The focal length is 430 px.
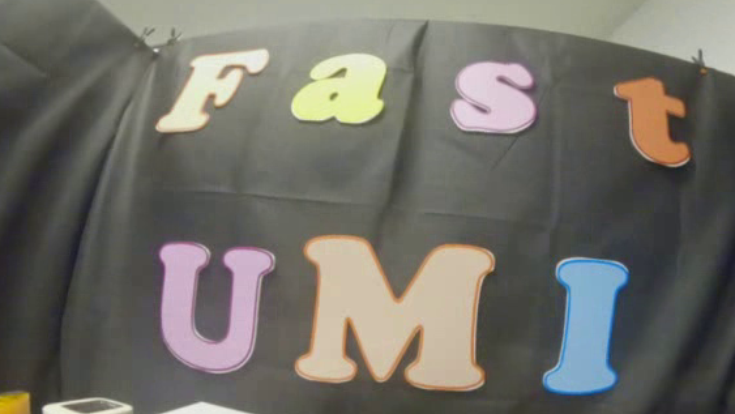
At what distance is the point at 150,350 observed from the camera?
78.2 centimetres

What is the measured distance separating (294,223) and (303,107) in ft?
1.13

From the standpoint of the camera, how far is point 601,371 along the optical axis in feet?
2.14

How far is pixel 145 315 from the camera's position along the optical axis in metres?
0.82

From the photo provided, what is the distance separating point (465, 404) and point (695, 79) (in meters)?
1.20

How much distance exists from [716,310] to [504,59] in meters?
0.90

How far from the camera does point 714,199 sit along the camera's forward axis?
2.419 ft

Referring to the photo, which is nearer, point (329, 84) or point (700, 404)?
point (700, 404)

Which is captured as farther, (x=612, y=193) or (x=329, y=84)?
(x=329, y=84)

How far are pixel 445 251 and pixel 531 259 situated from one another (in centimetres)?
17.5

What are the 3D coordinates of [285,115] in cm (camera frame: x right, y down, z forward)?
(-20.6, -26.1, 100.1)

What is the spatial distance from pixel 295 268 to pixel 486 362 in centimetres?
43.2

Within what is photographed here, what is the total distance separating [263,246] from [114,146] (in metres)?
0.64

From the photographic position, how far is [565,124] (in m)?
0.90

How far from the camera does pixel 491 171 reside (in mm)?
872

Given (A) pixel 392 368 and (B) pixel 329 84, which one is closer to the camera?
(A) pixel 392 368

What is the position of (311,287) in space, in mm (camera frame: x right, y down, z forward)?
(-114, 179, 810)

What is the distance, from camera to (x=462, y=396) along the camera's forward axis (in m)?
0.68

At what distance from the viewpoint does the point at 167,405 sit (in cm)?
73.3

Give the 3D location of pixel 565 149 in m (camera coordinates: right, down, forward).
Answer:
(0.442, -0.163, 0.866)

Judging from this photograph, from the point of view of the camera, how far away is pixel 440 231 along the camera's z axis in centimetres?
82.6
